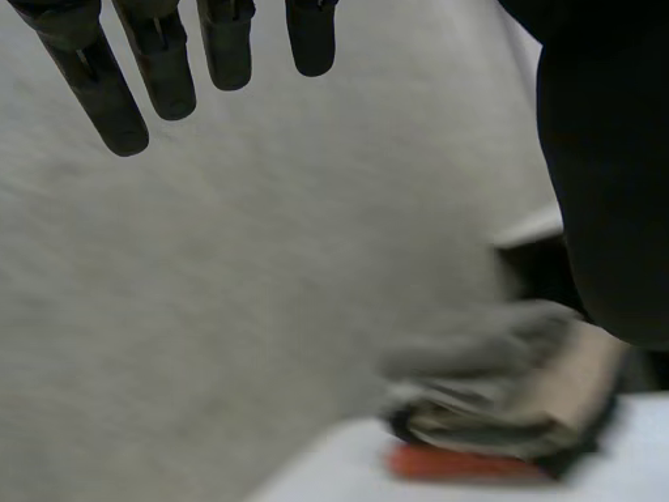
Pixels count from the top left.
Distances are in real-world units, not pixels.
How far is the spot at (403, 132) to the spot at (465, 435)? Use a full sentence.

The distance of the spot at (403, 132) from the spot at (465, 435) is about 105.6 centimetres.

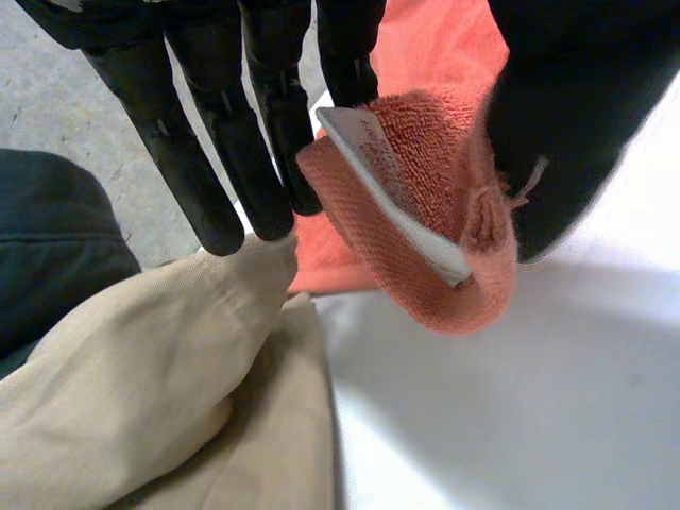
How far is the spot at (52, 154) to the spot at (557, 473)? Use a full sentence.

The distance of the spot at (52, 154) from the spot at (557, 473) is about 21.2 centimetres.

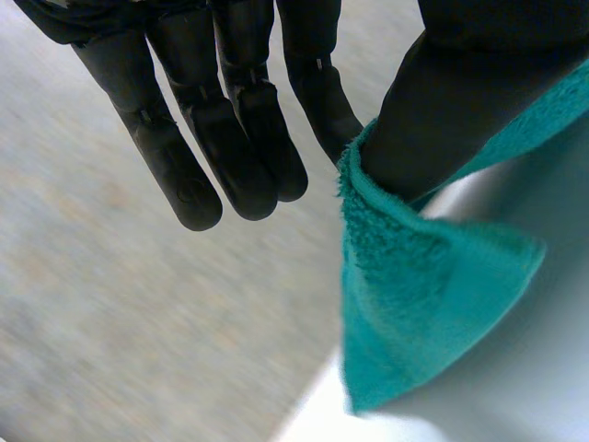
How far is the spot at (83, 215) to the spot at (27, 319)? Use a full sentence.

The distance of the spot at (83, 215) from the spot at (27, 319) is about 15.7 centimetres.

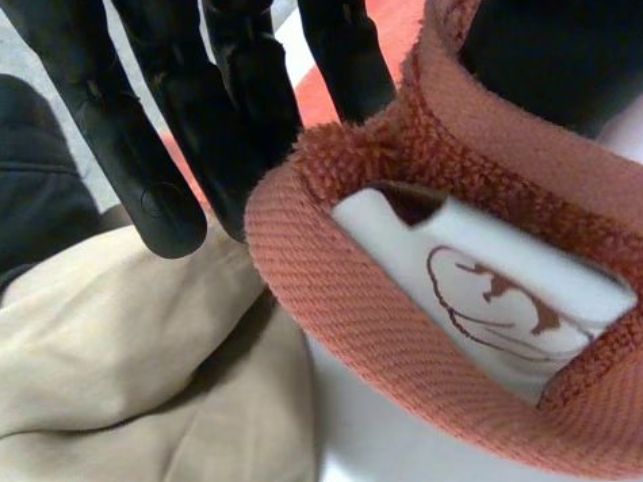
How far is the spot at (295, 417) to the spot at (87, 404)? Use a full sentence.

The distance of the spot at (295, 417) from the spot at (87, 404) is about 6.3 centimetres.

